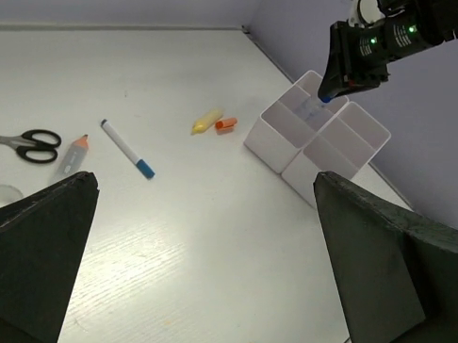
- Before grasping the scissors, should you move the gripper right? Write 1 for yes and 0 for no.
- 0
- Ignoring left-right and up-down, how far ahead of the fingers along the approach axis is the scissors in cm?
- 22.6cm ahead.
